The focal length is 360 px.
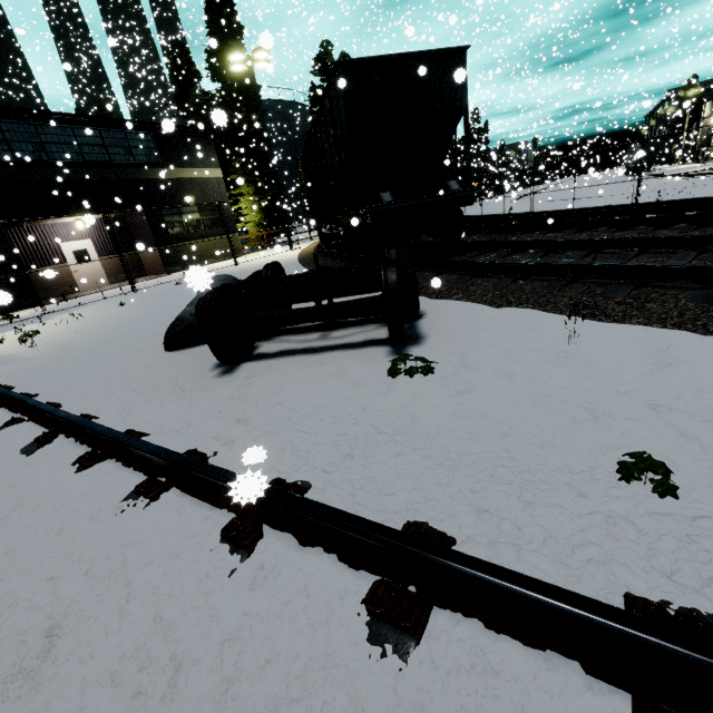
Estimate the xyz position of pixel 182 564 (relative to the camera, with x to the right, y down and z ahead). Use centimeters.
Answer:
(-83, 99, 170)

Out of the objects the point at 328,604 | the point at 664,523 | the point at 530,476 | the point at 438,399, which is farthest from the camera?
the point at 438,399

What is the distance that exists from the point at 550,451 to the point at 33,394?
5.49 m

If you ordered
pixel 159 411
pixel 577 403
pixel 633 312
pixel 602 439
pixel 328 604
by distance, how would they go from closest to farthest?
pixel 328 604
pixel 602 439
pixel 577 403
pixel 159 411
pixel 633 312

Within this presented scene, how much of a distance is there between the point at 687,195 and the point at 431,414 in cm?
1616

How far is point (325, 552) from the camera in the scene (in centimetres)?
160

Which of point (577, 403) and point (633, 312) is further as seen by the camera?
point (633, 312)

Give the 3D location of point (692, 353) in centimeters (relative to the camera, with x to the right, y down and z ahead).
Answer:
(276, -2, 293)

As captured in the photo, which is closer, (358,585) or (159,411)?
(358,585)

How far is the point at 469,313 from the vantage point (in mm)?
4852

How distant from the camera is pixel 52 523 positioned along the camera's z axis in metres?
2.13

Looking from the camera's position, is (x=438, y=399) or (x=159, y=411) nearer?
(x=438, y=399)

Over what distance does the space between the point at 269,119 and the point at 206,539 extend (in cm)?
4375

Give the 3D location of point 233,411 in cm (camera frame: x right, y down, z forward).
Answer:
(-110, 49, 320)

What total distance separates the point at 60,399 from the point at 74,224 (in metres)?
19.6

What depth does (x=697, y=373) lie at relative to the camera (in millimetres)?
2660

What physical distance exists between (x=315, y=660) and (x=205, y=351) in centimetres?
466

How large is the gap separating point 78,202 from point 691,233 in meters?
22.5

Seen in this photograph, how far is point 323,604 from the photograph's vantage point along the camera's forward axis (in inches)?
55.9

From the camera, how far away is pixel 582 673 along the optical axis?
107 cm

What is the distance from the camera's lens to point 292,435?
2.63 metres

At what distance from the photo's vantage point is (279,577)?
5.04 ft

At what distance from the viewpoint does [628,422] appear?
228 cm
